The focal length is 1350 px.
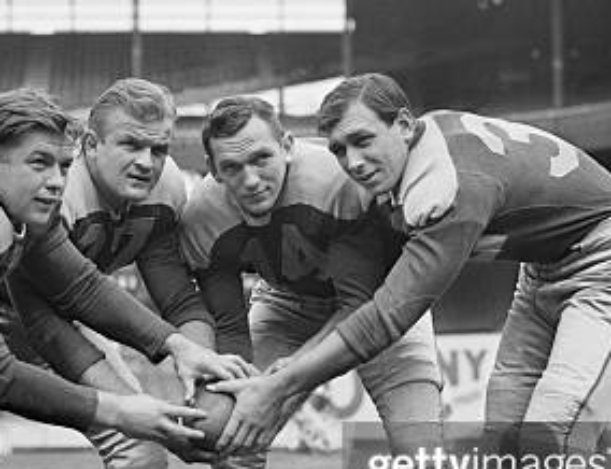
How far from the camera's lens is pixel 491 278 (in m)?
31.3

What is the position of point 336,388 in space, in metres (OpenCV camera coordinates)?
(0.51, 2.50, 21.80)

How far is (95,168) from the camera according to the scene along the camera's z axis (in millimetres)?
4745

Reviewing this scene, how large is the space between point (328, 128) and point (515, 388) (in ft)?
3.75

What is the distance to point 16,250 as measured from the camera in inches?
163

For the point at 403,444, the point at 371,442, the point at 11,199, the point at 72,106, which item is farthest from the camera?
the point at 72,106

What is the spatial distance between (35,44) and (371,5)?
961 cm

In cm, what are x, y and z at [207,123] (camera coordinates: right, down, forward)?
(-34, -39, 471)

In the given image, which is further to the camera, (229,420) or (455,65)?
(455,65)

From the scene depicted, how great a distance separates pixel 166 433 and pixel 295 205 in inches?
39.6

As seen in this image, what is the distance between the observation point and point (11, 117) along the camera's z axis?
13.1ft

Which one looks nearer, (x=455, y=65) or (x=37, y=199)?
(x=37, y=199)

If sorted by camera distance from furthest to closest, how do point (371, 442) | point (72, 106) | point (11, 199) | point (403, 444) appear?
point (72, 106) → point (371, 442) → point (403, 444) → point (11, 199)

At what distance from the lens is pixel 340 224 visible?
4825 mm

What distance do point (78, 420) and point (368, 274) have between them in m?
1.25

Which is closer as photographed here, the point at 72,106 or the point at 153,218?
the point at 153,218

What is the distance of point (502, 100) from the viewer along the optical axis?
34.8m

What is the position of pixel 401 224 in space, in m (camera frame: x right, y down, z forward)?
(0.32, -0.03, 4.55)

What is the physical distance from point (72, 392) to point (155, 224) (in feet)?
3.19

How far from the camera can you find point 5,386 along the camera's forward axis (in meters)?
4.03

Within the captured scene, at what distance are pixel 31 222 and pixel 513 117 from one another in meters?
27.8

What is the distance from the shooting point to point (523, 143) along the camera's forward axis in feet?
15.4

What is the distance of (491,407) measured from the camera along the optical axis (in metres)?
4.74
